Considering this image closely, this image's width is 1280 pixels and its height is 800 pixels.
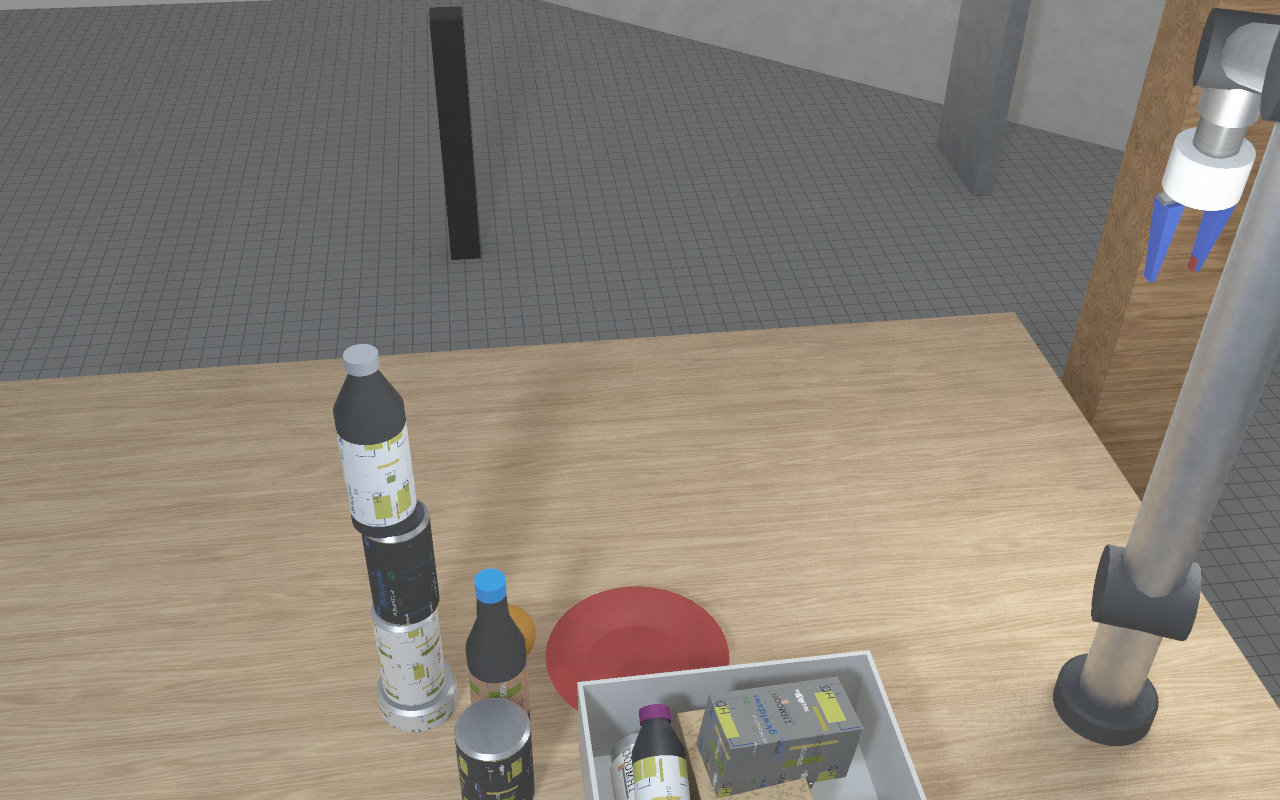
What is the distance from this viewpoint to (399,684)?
130.0cm

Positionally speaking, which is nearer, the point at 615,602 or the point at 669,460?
the point at 615,602

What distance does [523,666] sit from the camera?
126.3 centimetres

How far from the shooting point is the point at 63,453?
1693 mm

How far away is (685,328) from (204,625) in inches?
79.10

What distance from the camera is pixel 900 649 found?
1441 millimetres

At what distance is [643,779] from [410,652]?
0.281 meters

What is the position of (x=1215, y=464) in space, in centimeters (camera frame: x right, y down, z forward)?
(51.2, 5.7, 111.9)

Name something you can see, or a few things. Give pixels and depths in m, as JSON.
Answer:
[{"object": "can", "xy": [410, 659], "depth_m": 1.276}]

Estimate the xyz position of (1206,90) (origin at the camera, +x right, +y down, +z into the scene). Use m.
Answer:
(0.596, -0.326, 1.323)

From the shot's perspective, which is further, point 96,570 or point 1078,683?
point 96,570

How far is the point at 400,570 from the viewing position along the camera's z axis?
1201 mm

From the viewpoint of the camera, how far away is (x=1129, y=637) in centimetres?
126.7

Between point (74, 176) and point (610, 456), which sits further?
point (74, 176)

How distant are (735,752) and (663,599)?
35.4 cm

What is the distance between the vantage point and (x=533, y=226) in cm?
372.0

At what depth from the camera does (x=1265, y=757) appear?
52.38 inches

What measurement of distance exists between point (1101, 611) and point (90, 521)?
1.204 metres
